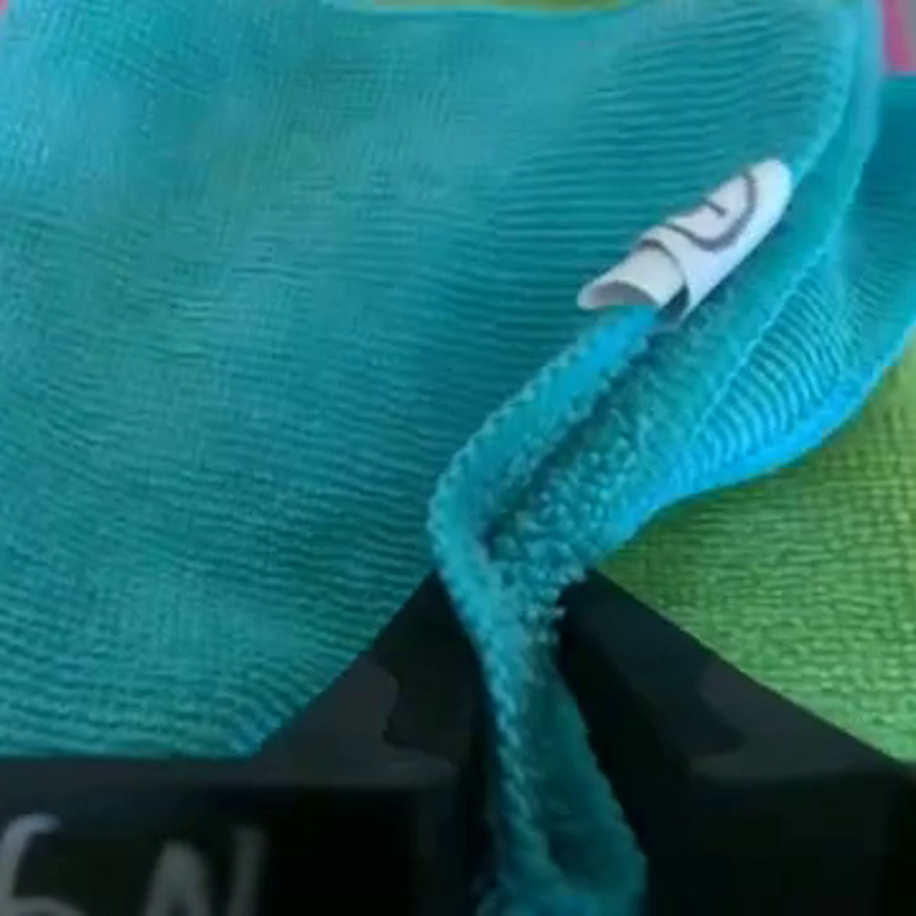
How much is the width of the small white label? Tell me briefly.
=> My estimate is 1.0 cm.
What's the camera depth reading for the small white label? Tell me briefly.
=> About 10.5 cm from the camera.
